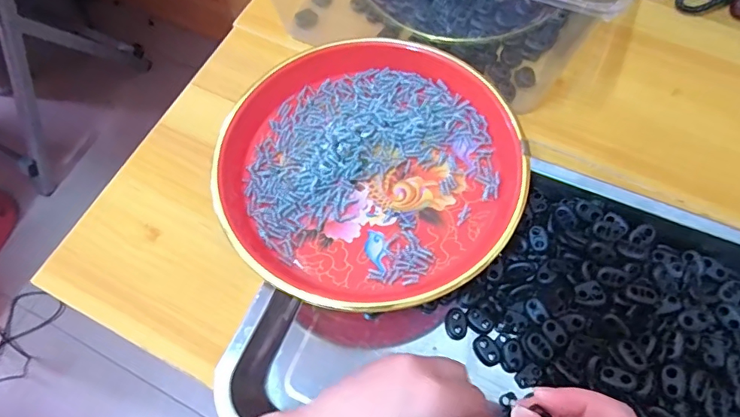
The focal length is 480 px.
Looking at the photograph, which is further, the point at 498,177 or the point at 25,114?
the point at 25,114

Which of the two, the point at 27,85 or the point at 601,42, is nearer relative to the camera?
the point at 601,42

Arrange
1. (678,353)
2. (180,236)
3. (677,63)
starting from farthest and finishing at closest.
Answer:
(677,63) > (180,236) > (678,353)

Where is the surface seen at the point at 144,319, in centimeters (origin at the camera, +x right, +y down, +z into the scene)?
(-17.7, 8.7, 37.0)

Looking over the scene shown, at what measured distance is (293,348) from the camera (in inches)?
13.90

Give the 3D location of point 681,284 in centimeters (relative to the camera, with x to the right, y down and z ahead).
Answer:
(22.1, 5.4, 34.1)

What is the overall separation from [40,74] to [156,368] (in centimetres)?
71.4

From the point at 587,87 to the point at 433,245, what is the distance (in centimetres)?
25.0

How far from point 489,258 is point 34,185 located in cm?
96.0

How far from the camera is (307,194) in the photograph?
1.165 ft

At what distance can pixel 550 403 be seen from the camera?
0.247 metres

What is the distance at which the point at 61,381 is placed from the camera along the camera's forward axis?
83.0 centimetres

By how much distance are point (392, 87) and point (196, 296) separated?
0.236 meters

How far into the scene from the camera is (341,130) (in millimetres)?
379

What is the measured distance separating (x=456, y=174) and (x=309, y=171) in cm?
11.2

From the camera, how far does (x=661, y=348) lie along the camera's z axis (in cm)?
31.8

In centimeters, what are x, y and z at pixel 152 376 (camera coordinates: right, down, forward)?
(-36.4, 28.1, 79.2)

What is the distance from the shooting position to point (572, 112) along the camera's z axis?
44.8cm

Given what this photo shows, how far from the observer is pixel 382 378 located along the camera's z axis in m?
0.265

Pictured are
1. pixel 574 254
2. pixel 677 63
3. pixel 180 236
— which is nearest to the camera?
pixel 574 254

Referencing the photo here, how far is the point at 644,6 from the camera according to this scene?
0.524 m

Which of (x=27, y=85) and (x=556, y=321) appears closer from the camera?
(x=556, y=321)
